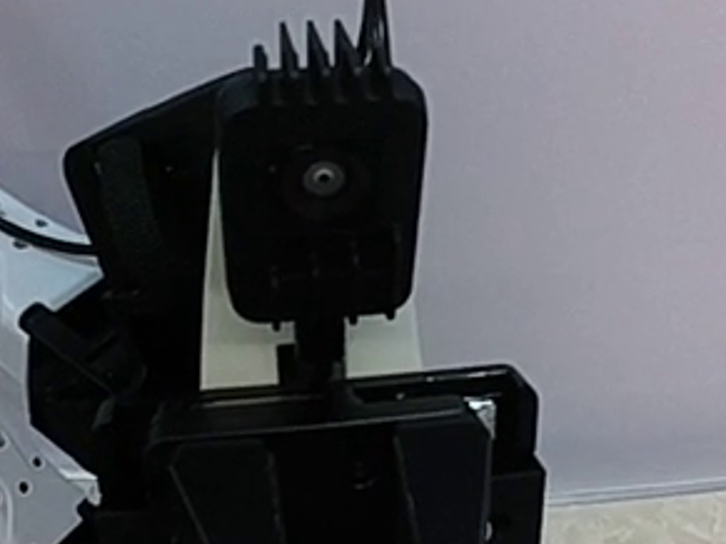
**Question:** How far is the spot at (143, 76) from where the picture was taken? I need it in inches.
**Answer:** around 21.1 inches

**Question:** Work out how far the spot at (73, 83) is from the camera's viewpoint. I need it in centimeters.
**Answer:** around 53.7 centimeters

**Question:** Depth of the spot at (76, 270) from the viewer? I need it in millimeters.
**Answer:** around 338 millimeters

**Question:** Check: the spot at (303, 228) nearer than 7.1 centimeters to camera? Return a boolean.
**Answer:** false

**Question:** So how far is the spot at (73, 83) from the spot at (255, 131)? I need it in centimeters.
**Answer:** around 45.0 centimeters

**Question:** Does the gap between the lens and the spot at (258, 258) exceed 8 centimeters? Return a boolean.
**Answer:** true

